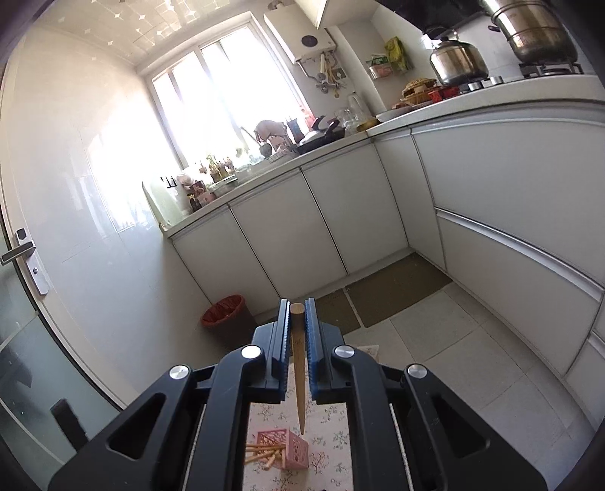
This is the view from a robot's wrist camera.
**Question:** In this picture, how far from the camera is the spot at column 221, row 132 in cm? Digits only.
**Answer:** 159.8

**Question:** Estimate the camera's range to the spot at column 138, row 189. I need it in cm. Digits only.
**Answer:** 102.3

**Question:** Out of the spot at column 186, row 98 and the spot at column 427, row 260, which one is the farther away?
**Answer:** spot at column 186, row 98

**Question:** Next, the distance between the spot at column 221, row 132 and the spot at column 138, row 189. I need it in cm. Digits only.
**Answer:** 86.7

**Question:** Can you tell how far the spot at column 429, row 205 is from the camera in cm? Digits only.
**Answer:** 83.5

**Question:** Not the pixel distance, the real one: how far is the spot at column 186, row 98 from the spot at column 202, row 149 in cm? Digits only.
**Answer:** 52.3

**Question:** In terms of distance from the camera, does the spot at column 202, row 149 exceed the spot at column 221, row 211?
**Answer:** Yes.

